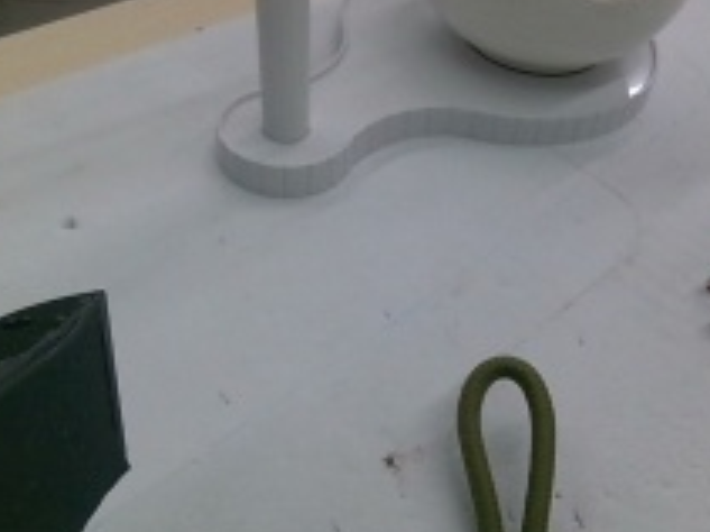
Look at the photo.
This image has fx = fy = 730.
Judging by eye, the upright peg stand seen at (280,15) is 26.6 centimetres from the camera.
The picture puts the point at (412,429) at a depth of 23.2 centimetres.
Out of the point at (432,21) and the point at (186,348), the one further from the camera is the point at (432,21).
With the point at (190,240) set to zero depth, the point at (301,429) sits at -5.3 centimetres.
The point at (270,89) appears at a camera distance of 29.1 centimetres.
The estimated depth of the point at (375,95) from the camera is 33.1 centimetres.
